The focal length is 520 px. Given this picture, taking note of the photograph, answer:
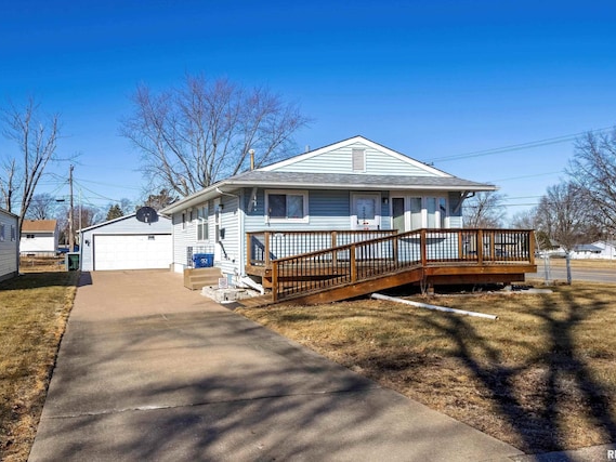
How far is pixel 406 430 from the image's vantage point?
4218mm

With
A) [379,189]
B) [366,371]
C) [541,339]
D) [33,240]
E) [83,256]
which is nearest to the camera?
[366,371]

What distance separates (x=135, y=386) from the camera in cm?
549

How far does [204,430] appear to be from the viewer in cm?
420

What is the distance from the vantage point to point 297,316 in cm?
976

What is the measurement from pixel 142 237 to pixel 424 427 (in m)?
26.8

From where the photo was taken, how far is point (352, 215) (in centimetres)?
1535

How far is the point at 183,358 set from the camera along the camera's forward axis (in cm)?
682

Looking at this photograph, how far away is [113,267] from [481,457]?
27664mm

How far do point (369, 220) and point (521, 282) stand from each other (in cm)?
451

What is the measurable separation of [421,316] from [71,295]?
33.3ft

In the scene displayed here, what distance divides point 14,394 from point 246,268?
29.1ft

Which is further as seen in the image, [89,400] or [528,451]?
[89,400]

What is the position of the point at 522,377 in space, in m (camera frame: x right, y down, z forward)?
(2.34, 1.60, 5.71)

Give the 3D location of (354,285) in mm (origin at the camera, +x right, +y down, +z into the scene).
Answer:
(1054, 1228, 11776)

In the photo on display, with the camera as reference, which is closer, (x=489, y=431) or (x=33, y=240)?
(x=489, y=431)

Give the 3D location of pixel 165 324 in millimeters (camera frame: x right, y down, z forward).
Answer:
(-2687, 1750, 9677)

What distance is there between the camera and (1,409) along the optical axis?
467 cm

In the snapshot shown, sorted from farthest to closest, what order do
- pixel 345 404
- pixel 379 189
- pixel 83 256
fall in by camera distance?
pixel 83 256
pixel 379 189
pixel 345 404

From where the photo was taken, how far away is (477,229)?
12.8 metres

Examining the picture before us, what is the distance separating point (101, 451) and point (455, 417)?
289cm

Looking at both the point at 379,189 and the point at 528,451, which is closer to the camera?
the point at 528,451

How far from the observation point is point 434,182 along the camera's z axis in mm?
15697
